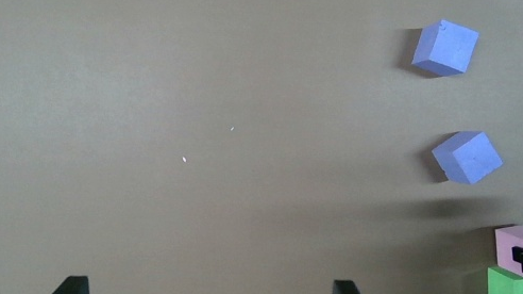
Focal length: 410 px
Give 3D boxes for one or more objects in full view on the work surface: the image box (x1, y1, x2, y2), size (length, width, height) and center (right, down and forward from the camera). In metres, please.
1. purple cube: [412, 19, 479, 77]; [0.071, 0.069, 0.064]; [0.272, -0.146, 0.646] m
2. purple cube: [433, 131, 503, 184]; [0.070, 0.070, 0.063]; [0.310, 0.014, 0.658] m

